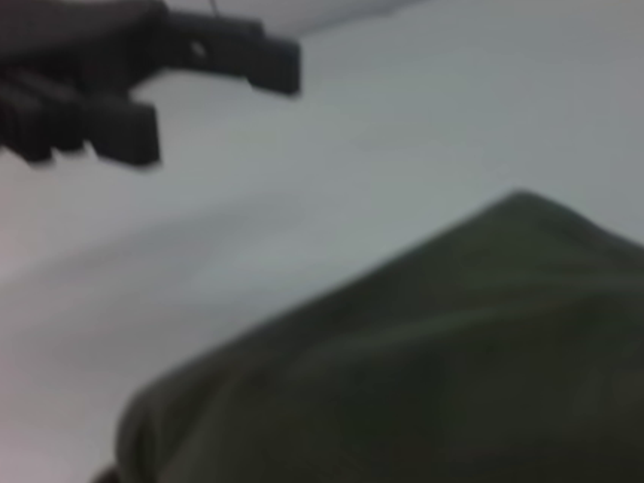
Operator: At what distance from the camera does pixel <354, 49> appear? I need it in cm. No need to be exact. Spell it out.
Robot: Eighty centimetres
Operator: Can you see whether pixel <340, 178> or pixel <263, 319> is farther from the camera?
Robot: Pixel <340, 178>
Operator: Identify whichever of pixel <108, 267> and pixel <73, 73> lies farther from the camera.
Robot: Pixel <108, 267>
Operator: how far apart pixel <354, 49> and pixel <73, 73>
I need it in cm. No need to be exact. Spell it out.
Robot: Forty-seven centimetres
